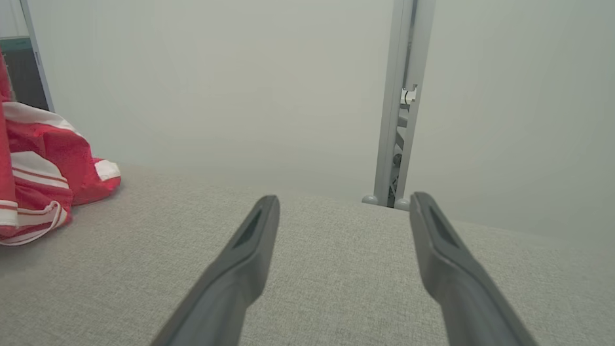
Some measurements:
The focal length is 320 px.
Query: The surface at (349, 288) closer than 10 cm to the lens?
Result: no
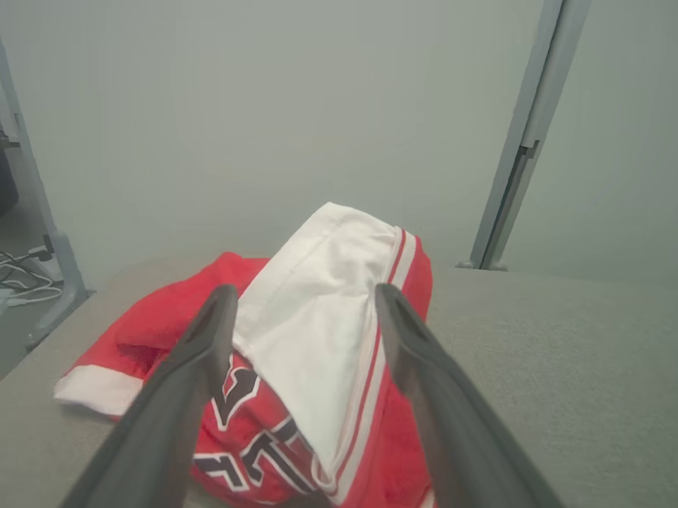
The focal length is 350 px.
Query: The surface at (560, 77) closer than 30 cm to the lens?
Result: no
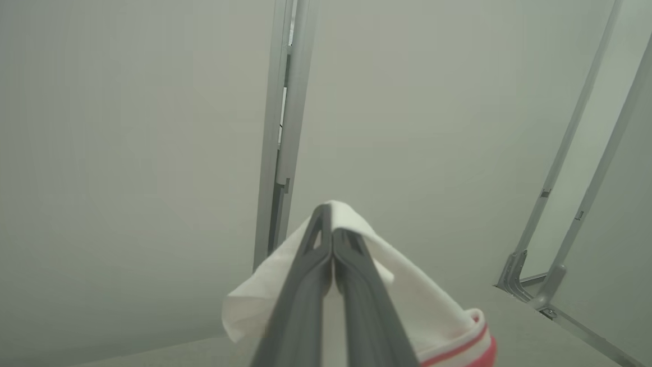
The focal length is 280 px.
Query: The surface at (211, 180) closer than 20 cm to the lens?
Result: no
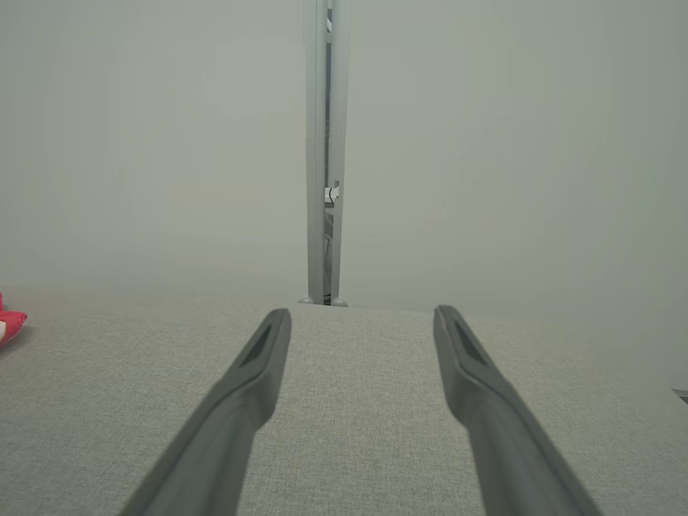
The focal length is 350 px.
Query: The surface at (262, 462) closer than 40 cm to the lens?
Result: yes
